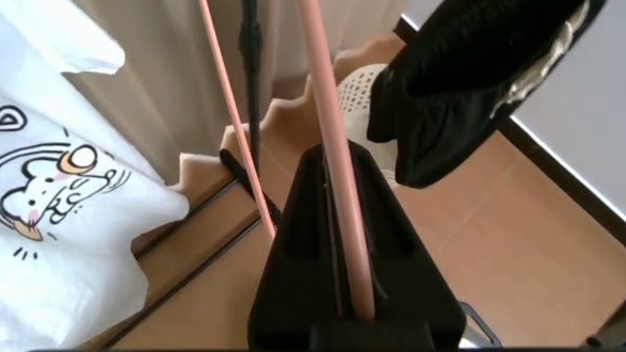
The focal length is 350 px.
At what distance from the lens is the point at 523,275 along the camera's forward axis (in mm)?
1265

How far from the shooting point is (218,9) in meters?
0.752

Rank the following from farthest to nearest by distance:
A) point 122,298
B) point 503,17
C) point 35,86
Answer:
1. point 122,298
2. point 35,86
3. point 503,17

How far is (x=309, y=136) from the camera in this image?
4.376ft

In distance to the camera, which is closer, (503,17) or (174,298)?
(503,17)

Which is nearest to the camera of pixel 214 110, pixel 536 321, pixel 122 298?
pixel 122 298

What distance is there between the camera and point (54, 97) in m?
0.419

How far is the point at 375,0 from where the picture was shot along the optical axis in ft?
4.048

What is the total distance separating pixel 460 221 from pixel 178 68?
3.576 ft

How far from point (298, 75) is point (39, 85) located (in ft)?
3.013

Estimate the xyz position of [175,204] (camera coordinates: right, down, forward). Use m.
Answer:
(-0.299, 0.061, 0.761)

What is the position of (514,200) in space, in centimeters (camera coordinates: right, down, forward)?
(79.7, 9.3, 136.3)

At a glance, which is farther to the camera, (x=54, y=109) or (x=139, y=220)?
(x=139, y=220)

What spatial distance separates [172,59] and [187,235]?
62.2 centimetres

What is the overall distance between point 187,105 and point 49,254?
53.9cm

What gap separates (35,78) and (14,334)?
293mm

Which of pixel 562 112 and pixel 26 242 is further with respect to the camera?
pixel 562 112

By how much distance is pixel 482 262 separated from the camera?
4.139 feet

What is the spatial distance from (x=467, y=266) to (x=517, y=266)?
0.647 feet

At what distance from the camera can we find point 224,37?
2.741 ft

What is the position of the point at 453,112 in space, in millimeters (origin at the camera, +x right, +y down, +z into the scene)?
(160, -72, 390)

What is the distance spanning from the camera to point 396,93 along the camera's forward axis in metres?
0.409

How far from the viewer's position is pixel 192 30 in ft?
2.248
